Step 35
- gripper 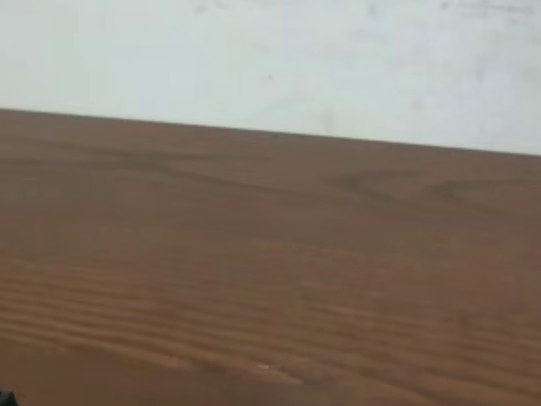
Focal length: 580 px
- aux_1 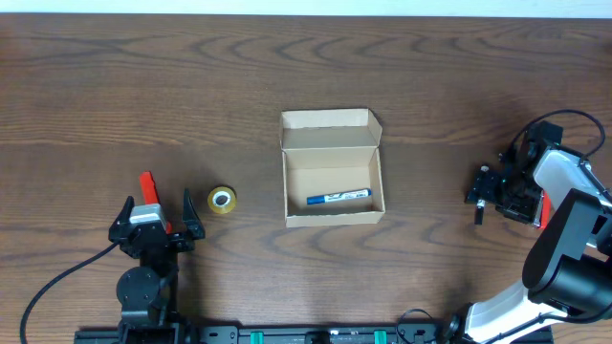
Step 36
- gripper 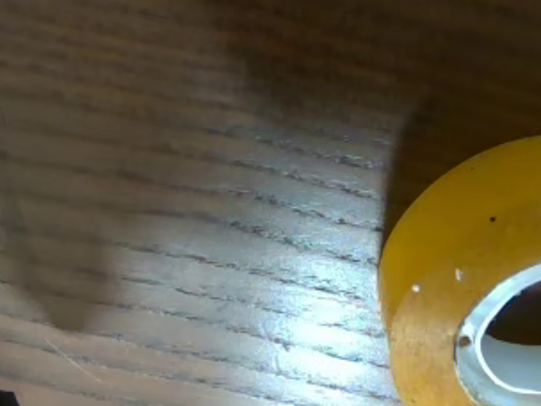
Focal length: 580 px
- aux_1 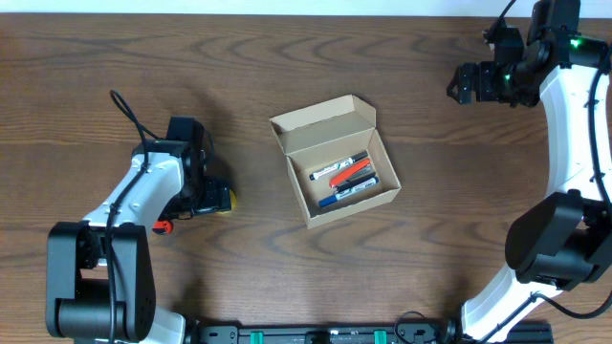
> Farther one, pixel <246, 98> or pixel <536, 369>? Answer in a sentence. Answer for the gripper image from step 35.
My answer is pixel <246, 98>.
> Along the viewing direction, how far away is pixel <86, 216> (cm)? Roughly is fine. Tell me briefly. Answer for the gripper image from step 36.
Depth: 10 centimetres.
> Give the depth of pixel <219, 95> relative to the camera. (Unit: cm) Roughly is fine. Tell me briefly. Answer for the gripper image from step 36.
Somewhere near 9 centimetres.
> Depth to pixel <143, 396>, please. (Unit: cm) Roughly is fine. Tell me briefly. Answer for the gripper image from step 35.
31 centimetres, roughly.
